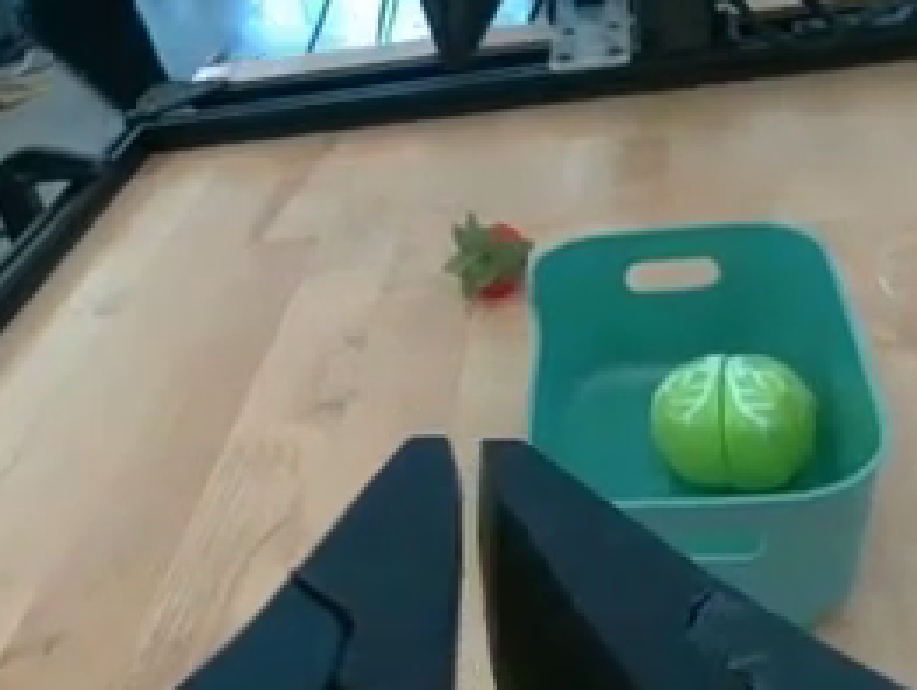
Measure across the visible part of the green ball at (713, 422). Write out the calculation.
Physical size ≈ 4.9 cm
Endpoints: (652, 422), (813, 422)
Size in pixels = 813 − 652 = 161 px
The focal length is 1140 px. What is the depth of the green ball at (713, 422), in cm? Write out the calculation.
Depth = focal length × physical size / size in pixels = 1140 × 4.9 / 161 = 34.7 cm
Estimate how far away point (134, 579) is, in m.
0.40
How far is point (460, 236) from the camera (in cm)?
51.7
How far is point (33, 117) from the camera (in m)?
3.73
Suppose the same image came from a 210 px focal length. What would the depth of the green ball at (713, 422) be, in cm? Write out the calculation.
Depth = focal length × physical size / size in pixels = 210 × 4.9 / 161 = 6.4 cm
